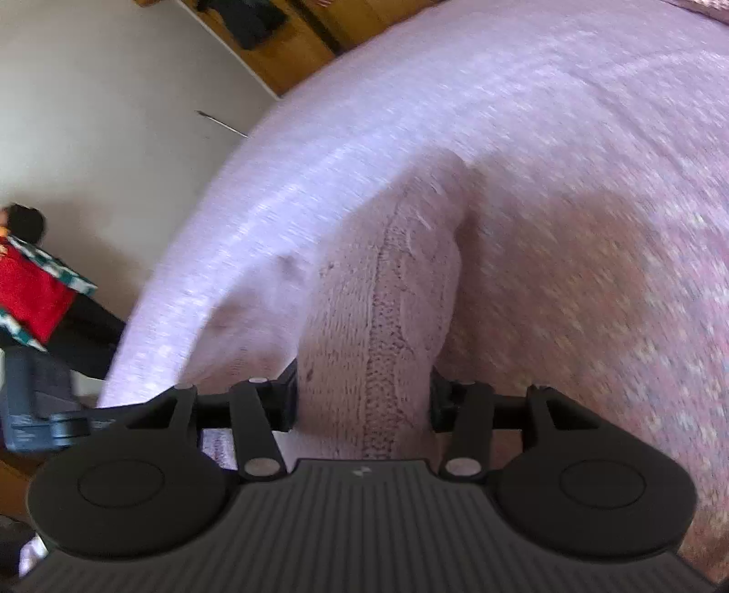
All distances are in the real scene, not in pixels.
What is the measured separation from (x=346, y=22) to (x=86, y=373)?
3018 mm

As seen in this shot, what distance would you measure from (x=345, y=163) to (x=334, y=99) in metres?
0.447

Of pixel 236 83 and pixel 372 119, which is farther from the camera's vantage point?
pixel 236 83

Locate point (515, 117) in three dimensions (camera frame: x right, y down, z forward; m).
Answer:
(0.175, -0.191, 0.333)

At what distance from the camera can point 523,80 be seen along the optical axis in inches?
14.54

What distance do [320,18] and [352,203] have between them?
9.683 ft

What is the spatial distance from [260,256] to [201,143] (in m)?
2.305

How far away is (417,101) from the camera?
0.505m

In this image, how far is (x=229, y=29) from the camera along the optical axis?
2.371 meters

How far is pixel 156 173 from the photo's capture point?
1877 mm

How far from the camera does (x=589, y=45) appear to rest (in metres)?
0.331

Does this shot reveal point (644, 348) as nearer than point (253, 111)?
Yes

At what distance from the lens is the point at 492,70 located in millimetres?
438

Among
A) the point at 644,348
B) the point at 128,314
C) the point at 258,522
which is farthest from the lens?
the point at 128,314

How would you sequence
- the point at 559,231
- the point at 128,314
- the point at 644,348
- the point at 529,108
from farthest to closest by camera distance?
the point at 128,314
the point at 529,108
the point at 559,231
the point at 644,348

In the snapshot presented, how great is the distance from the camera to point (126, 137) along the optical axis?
5.584ft

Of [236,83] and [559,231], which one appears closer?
[559,231]

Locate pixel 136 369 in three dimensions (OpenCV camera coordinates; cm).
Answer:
(-47.8, 18.4, 58.1)

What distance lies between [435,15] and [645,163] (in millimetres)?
1183

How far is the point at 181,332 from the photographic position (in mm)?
519

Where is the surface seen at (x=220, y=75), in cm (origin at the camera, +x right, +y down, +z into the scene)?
(-133.6, -192.9, 254.3)

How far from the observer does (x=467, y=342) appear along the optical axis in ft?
0.733

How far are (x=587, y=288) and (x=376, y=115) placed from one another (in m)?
0.505
